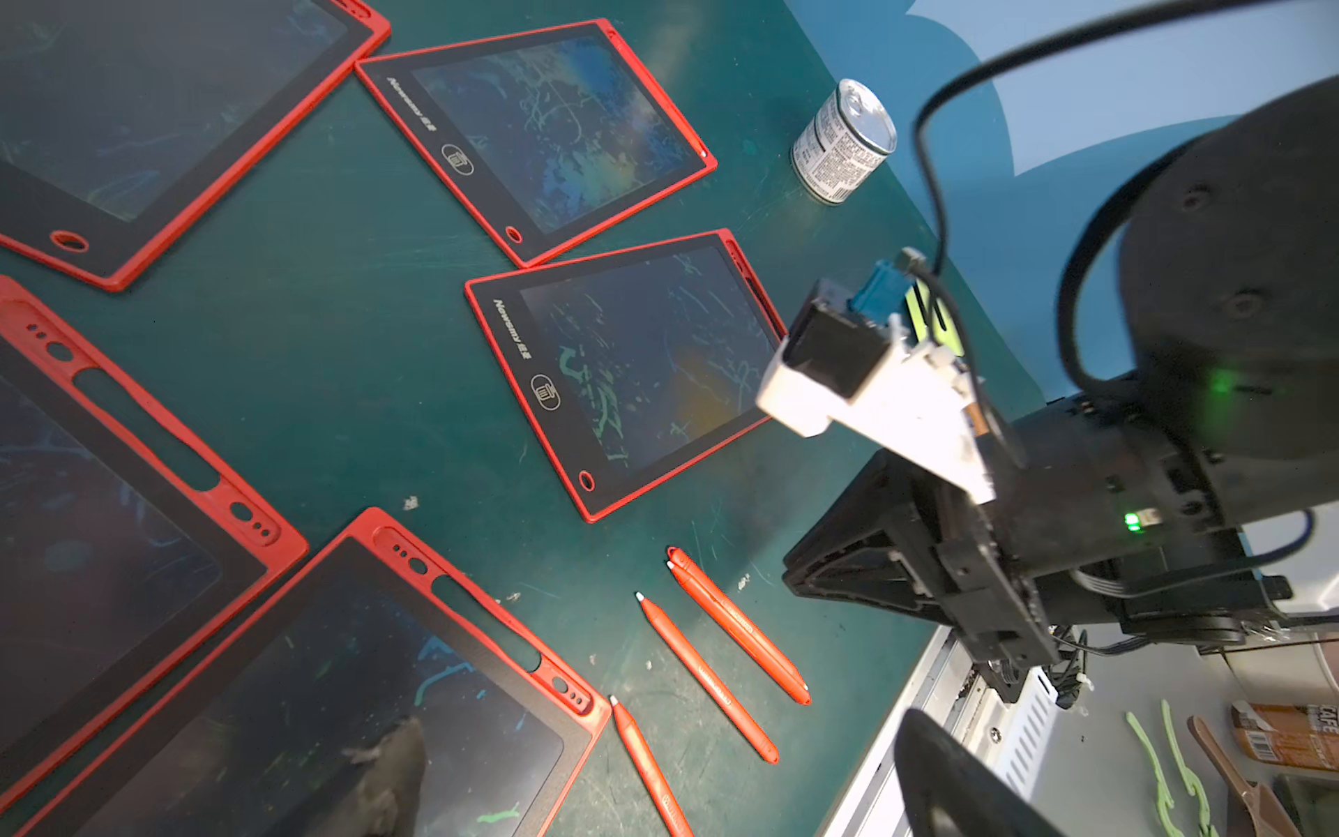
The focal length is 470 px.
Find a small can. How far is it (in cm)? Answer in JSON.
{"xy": [844, 146], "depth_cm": 41.0}
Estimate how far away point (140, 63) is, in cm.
21.6
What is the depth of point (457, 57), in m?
0.30
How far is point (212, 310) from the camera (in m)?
0.20
